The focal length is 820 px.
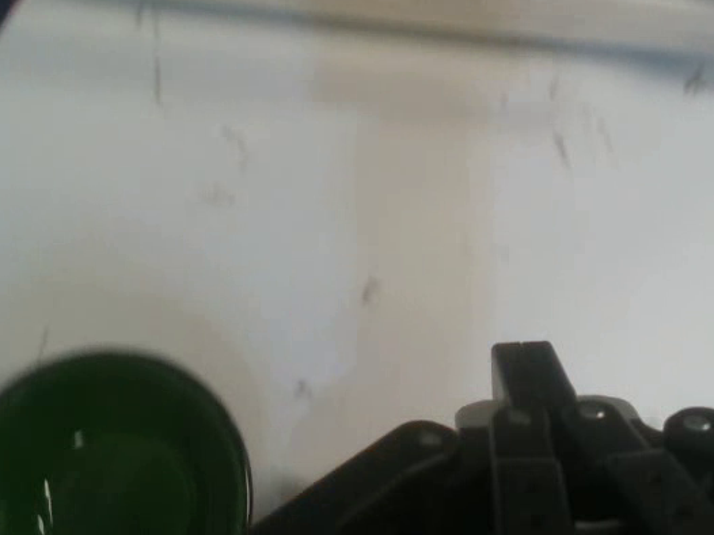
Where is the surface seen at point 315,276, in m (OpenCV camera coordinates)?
(-0.026, 0.005, 0.507)

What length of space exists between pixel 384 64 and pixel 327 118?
0.056 m

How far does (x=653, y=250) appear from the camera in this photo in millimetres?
527

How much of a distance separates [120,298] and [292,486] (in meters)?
0.151

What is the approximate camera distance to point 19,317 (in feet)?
1.605

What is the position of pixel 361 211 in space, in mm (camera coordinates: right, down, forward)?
(3, -36, 520)

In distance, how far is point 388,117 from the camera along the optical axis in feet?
1.762

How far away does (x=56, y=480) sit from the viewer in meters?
0.465

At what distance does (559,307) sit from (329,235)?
0.152m

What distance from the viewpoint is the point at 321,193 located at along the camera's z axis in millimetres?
520

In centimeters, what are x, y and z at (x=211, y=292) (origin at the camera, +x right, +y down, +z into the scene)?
(-8.8, 1.5, 50.1)

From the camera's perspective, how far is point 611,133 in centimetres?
54.5

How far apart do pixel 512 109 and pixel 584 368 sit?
177 mm

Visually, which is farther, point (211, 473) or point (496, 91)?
point (496, 91)

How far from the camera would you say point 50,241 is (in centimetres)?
50.1

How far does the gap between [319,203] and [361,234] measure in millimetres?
33

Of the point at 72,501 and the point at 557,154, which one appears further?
the point at 557,154

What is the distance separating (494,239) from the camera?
20.52 inches

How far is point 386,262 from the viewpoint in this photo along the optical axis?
51.3 centimetres

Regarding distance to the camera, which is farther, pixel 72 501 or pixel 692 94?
pixel 692 94

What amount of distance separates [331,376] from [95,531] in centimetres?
15.4
